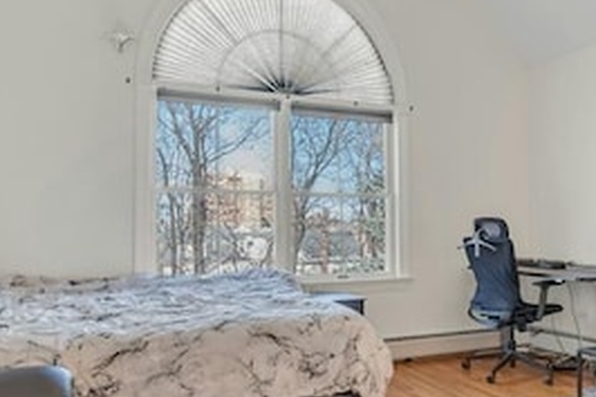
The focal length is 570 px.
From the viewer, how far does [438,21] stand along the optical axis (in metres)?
4.79

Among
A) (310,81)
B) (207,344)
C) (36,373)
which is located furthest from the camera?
(310,81)

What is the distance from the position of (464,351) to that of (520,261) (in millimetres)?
923

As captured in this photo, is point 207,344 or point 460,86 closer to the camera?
point 207,344

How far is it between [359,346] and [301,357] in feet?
0.86

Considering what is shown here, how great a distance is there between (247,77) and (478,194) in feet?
7.06

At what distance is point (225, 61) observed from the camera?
425 cm

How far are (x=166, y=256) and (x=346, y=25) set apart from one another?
7.38 feet

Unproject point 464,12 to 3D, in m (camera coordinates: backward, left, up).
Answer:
(-4.90, -1.47, 1.59)

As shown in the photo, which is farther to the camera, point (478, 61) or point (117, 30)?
point (478, 61)

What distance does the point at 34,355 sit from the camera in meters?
2.06

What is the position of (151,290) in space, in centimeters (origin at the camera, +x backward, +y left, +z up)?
(-337, 82, -53)

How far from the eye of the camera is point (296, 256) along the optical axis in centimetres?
436

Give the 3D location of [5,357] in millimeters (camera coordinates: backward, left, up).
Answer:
(-2027, 973, -543)

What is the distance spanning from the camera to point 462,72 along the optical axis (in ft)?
15.9

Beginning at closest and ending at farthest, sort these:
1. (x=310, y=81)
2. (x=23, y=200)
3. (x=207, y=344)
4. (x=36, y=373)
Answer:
1. (x=36, y=373)
2. (x=207, y=344)
3. (x=23, y=200)
4. (x=310, y=81)

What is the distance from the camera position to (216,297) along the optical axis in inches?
120

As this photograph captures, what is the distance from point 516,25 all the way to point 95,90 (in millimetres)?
3428

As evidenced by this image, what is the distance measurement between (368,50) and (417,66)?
432 mm

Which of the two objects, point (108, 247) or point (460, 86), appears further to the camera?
point (460, 86)

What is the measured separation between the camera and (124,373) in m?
2.13

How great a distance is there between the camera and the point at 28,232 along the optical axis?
372cm

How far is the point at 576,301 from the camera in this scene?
14.6ft
